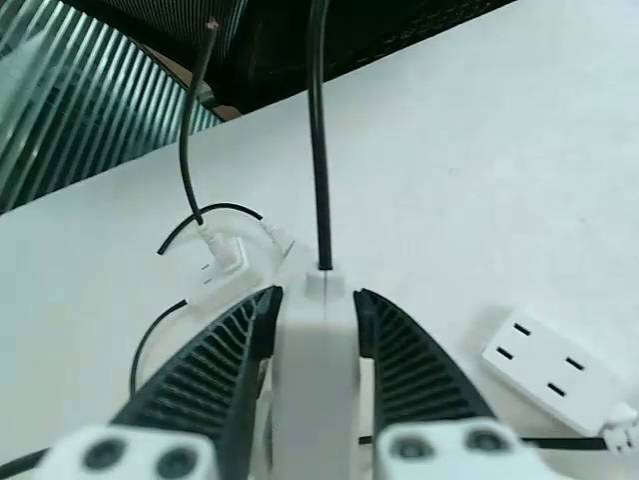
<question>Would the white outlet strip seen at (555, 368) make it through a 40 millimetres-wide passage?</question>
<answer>yes</answer>
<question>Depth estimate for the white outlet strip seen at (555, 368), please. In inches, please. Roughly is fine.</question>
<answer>Its depth is about 7 inches.</answer>
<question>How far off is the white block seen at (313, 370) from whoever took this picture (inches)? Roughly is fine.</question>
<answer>Approximately 5 inches.</answer>
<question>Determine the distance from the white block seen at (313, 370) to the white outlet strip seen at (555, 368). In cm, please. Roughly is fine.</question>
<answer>Close to 11 centimetres.</answer>
